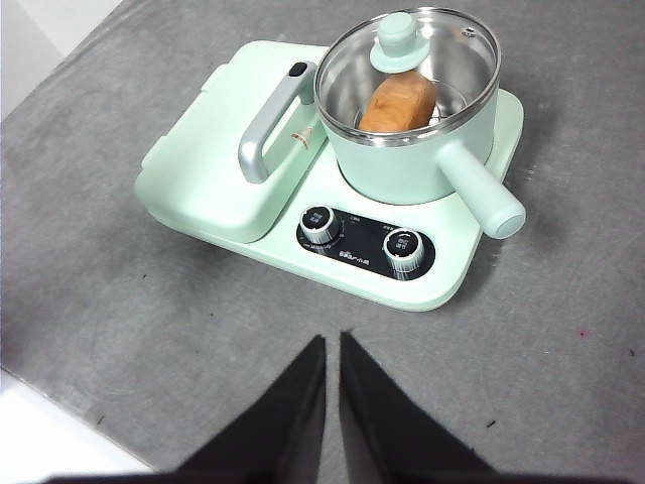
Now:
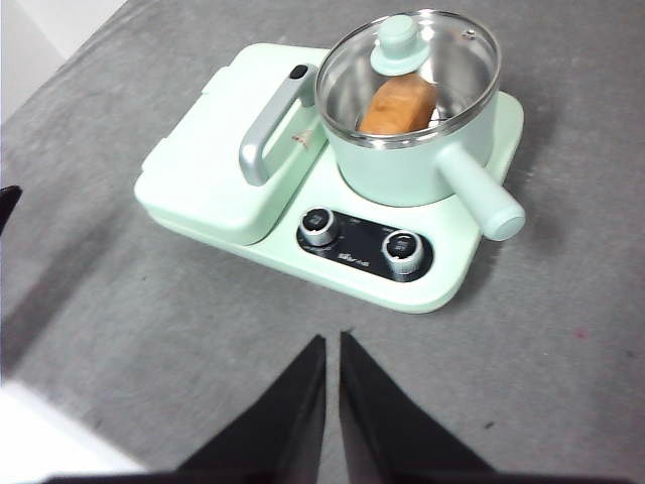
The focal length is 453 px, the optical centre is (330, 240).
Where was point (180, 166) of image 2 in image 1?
[180, 164]
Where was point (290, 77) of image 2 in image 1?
[289, 74]
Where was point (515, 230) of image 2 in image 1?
[516, 228]
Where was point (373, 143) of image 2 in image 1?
[373, 141]
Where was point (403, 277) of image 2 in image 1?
[404, 275]
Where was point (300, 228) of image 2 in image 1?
[301, 226]
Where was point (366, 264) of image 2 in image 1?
[366, 262]
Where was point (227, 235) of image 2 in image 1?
[227, 233]
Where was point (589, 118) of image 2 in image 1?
[589, 116]
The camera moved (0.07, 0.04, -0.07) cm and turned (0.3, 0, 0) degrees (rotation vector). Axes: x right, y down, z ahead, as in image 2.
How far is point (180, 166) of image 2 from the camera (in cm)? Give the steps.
Same point in image 1: (180, 164)
Lens distortion: small
With the camera's turn undone = (180, 164) rotated by (-0.3, 0, 0) degrees = (180, 166)
Disparity in x = 180 - 180 = 0 px, too small to triangulate
Depth by eye ≈ 48.1 cm
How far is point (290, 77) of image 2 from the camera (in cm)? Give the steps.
Same point in image 1: (289, 74)
Lens distortion: small
With the camera's turn undone = (289, 74) rotated by (-0.3, 0, 0) degrees = (289, 77)
Disparity in x = 289 - 290 = -1 px, too small to triangulate
Depth by eye ≈ 45.5 cm
